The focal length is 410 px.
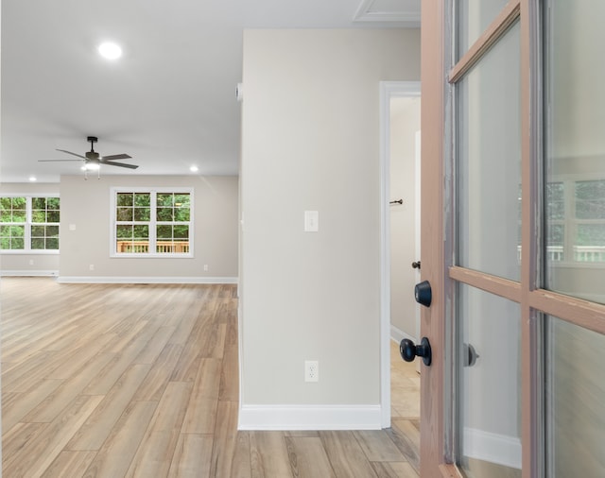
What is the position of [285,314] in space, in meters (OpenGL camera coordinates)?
(-0.10, -0.44, -2.38)

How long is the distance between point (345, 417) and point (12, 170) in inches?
353

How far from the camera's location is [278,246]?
7.82 feet

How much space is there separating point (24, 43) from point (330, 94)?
208 cm

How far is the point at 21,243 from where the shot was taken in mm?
10578

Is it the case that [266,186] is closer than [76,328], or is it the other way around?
[266,186]

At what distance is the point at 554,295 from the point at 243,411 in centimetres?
216

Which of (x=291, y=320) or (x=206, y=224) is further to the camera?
(x=206, y=224)

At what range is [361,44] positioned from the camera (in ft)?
7.90

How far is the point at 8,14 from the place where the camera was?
92.6 inches

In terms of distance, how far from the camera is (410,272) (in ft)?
13.2

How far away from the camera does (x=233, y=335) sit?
15.1ft

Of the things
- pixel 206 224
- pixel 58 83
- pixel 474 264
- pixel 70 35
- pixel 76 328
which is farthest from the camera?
pixel 206 224

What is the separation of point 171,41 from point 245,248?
1472 millimetres

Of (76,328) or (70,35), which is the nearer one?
(70,35)

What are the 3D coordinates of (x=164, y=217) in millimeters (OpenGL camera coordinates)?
(-3167, 486, -9398)

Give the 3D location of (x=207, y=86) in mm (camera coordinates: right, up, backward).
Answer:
(-821, 1320, -3553)

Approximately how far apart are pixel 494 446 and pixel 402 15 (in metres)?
2.25

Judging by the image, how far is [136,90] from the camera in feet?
12.0

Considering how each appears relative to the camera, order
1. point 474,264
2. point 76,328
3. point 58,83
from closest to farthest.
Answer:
point 474,264 → point 58,83 → point 76,328

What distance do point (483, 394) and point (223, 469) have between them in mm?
1631

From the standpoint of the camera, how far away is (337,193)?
240cm

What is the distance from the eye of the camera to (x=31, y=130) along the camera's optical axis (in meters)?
5.12
